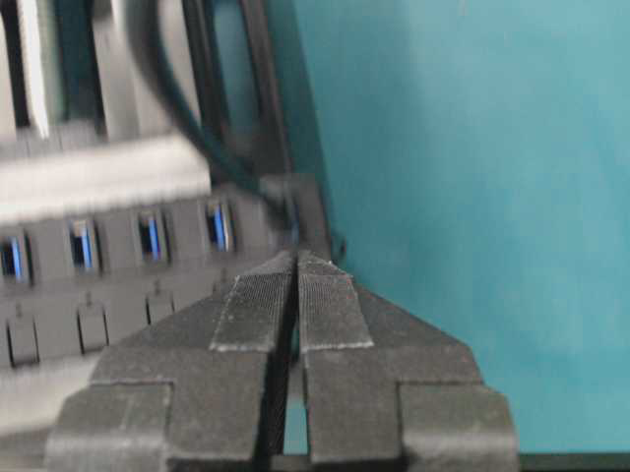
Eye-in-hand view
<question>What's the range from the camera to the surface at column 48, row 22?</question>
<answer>22.1cm.</answer>
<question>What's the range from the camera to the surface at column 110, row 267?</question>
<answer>19.7cm.</answer>
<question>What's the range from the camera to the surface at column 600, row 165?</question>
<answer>27.4cm.</answer>
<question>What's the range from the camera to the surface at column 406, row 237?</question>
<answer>26.4cm.</answer>
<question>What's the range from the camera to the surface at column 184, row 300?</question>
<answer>19.7cm.</answer>
